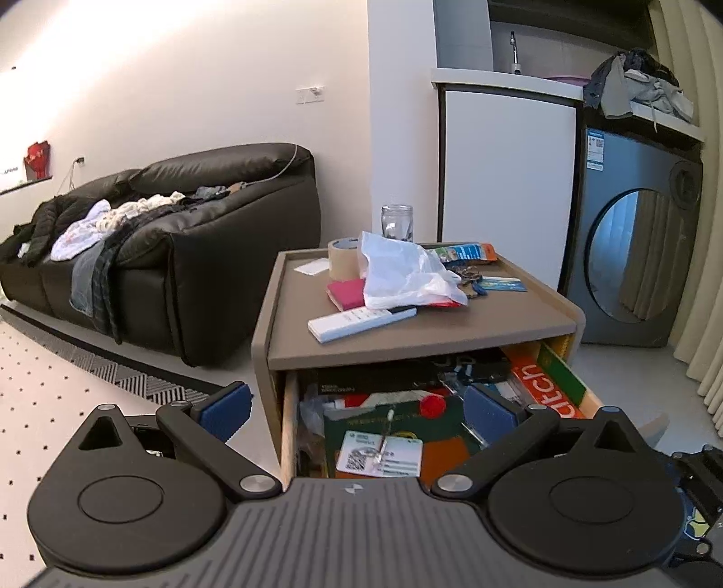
depth of point column 597, row 61 = 41.6 in
depth of point column 169, row 187 = 65.0 in
depth of point column 600, row 315 = 40.5 in
depth of point column 85, row 176 = 89.3 in
